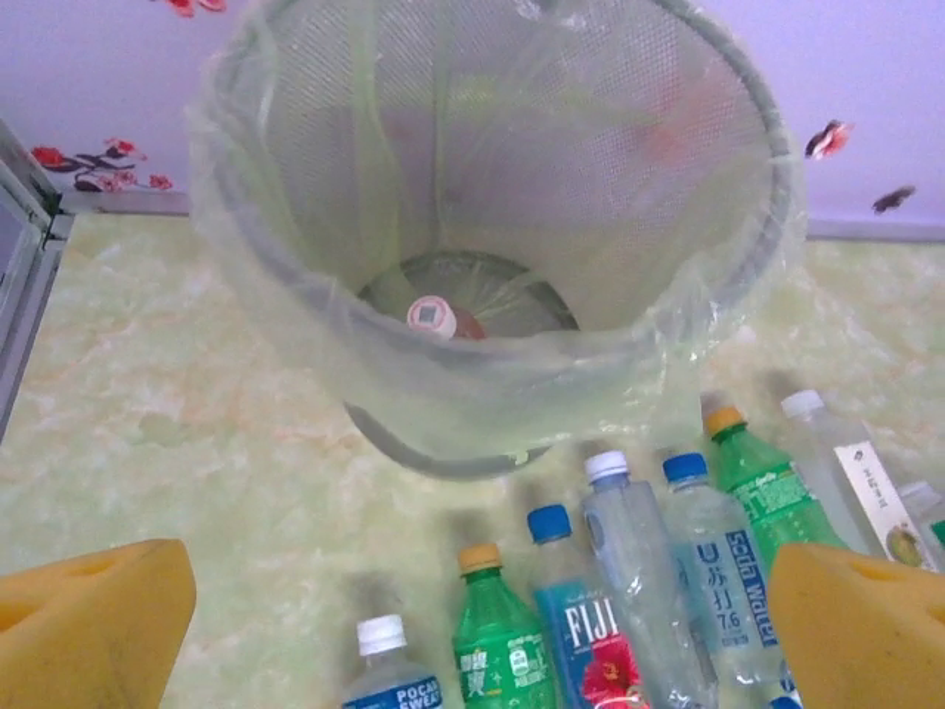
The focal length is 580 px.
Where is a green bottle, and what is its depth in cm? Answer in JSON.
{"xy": [504, 665], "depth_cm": 36.2}
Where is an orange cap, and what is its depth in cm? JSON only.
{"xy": [477, 557], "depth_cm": 40.5}
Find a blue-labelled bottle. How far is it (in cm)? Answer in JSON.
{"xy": [622, 513], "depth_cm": 42.4}
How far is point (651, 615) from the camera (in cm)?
39.4
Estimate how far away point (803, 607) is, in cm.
8.4
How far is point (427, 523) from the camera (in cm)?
45.3
